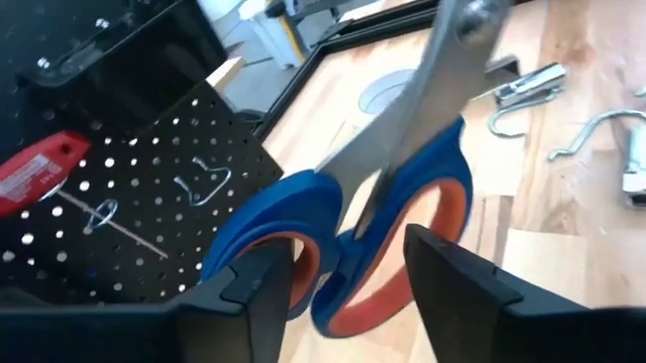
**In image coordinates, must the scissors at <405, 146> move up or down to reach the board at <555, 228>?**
down

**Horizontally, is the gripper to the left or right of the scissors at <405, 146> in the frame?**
left

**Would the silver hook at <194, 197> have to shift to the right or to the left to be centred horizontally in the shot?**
right

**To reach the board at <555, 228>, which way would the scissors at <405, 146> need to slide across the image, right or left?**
right

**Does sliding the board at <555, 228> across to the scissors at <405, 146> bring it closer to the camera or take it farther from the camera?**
closer

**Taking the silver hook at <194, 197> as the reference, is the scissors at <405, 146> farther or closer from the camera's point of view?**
closer

